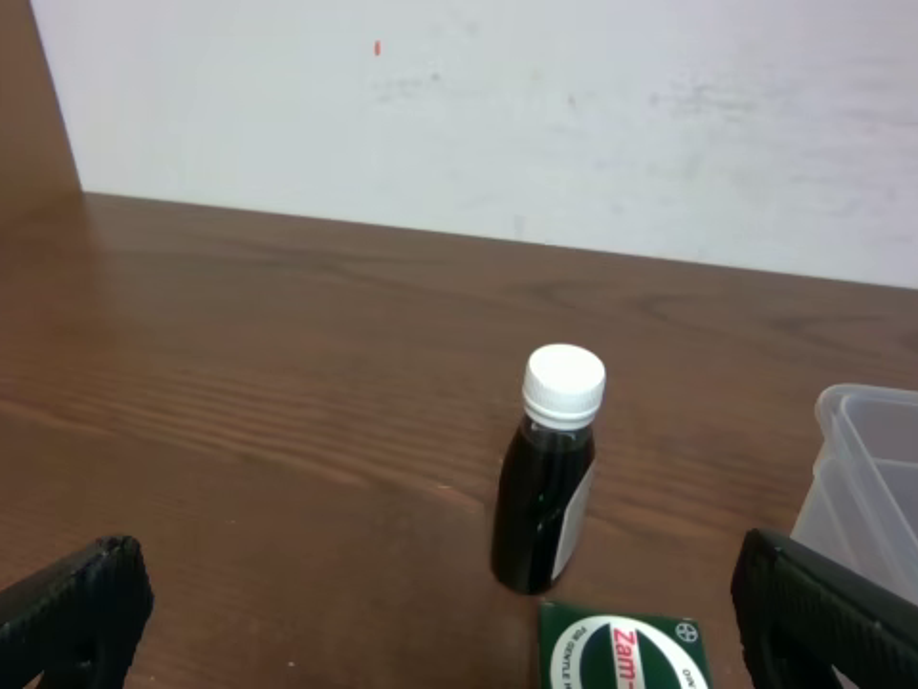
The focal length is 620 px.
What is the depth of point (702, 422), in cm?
38.3
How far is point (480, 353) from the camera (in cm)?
44.0
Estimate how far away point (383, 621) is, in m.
0.263
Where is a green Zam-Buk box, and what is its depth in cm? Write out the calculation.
Pixel: (607, 651)
Endpoints: (540, 645), (700, 645)
Size in the image = 700 - 540 = 160 px
Actual size: about 6.1 cm
Distance = focal length * actual size / size in the image = 620 * 6.1 / 160 = 23.6 cm
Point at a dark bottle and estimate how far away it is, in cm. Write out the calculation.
Pixel: (547, 462)
Endpoints: (504, 459), (591, 479)
Size in the image = sqrt((591 - 504)^2 + (479 - 459)^2) = 89 px
Actual size: about 3.6 cm
Distance = focal length * actual size / size in the image = 620 * 3.6 / 89 = 25.1 cm
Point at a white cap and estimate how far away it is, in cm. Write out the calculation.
Pixel: (565, 372)
Endpoints: (556, 429), (570, 344)
Size in the image = sqrt((570 - 556)^2 + (429 - 344)^2) = 86 px
Actual size: about 3.4 cm
Distance = focal length * actual size / size in the image = 620 * 3.4 / 86 = 24.5 cm
